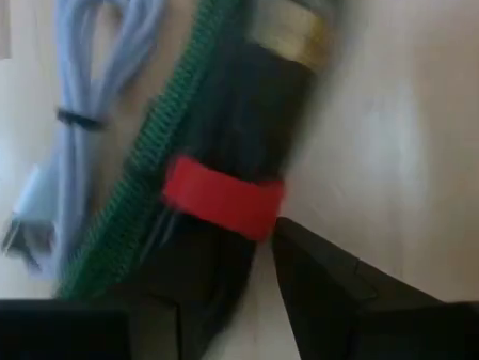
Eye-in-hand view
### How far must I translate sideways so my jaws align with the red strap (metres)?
Left: 0.006 meters.

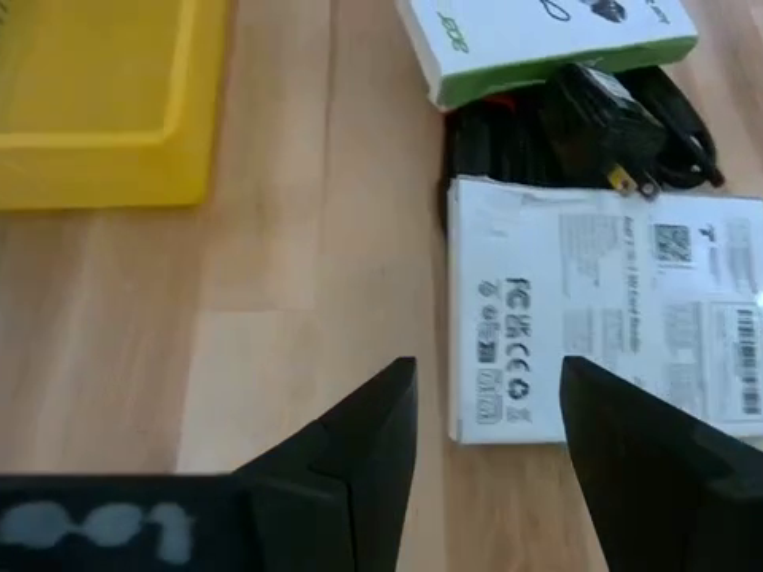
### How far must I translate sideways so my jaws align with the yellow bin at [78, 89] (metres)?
Left: 0.169 meters.

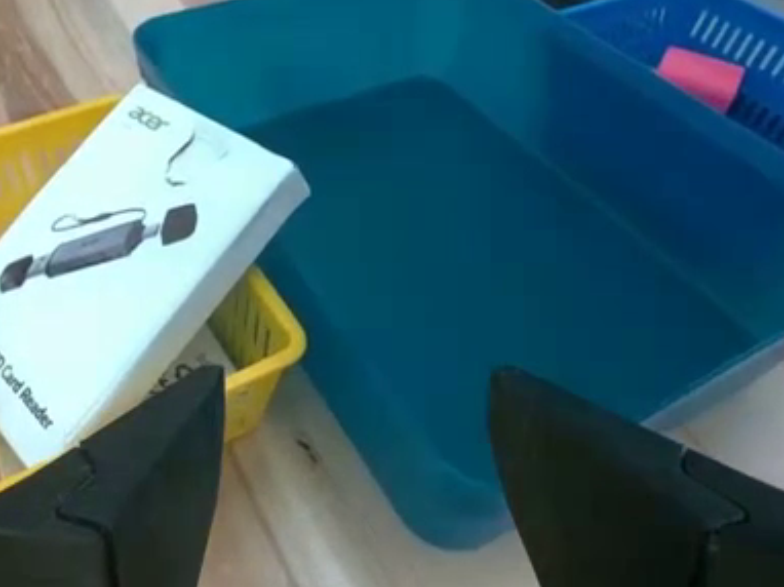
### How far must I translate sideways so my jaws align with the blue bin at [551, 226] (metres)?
Right: 0.109 meters.

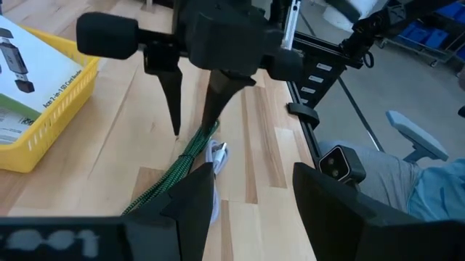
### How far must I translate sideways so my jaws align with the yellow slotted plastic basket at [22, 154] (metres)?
Left: 0.181 meters.

